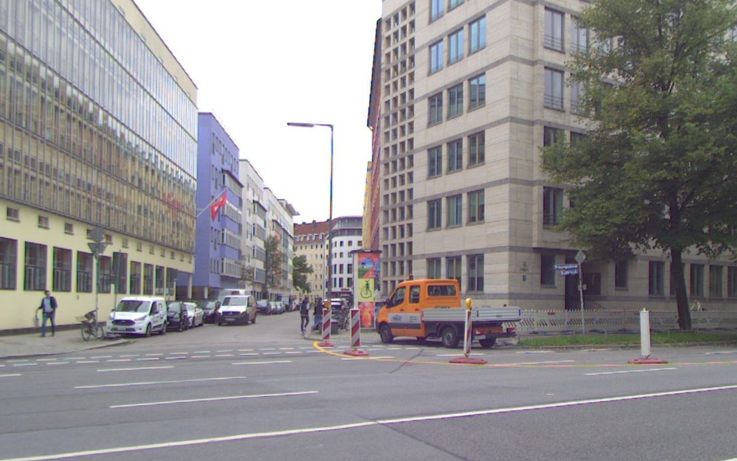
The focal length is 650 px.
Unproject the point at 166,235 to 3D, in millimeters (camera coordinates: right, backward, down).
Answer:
(-14281, -46416, 409)

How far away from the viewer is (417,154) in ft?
132

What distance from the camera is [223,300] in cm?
4106

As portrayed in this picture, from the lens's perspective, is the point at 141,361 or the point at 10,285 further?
the point at 10,285

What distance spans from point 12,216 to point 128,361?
602 inches

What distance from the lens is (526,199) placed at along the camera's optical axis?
3372cm

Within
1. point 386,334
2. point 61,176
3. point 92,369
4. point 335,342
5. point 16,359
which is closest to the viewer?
point 92,369

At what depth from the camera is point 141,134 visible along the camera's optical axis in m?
41.1

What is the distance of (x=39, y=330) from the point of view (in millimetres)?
24825

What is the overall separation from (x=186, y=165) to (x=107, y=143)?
56.8 ft

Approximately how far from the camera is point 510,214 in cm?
3312

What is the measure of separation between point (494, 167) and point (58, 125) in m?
21.0

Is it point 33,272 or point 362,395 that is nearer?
point 362,395

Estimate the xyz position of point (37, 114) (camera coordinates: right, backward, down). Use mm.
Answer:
(-14145, -28495, -4683)

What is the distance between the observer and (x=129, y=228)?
3890 cm

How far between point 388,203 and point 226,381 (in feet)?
108

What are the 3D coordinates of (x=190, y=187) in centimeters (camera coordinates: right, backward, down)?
(-1449, -5354, -327)

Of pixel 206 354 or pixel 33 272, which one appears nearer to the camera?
pixel 206 354

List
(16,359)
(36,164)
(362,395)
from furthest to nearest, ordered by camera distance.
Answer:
(36,164) → (16,359) → (362,395)

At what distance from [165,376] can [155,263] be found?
119 ft

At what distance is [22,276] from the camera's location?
27.3 metres

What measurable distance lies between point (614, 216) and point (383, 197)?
20162 millimetres

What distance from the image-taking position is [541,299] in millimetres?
33836
